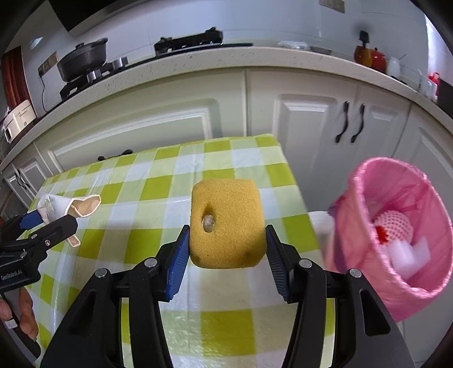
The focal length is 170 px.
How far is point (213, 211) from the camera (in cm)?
12.1
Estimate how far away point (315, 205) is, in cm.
62.5
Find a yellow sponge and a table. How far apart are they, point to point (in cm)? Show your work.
Yellow sponge: pixel (228, 224), depth ≈ 11.5 cm
Table: pixel (158, 198), depth ≈ 27.6 cm
Offset across the image ≈ 11.5 cm
Depth offset = 27.6 - 11.5 = 16.1 cm
Straight-line distance = √(offset across the image² + depth offset²) = √(11.5² + 16.1²) = 19.8 cm
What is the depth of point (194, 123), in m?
0.374
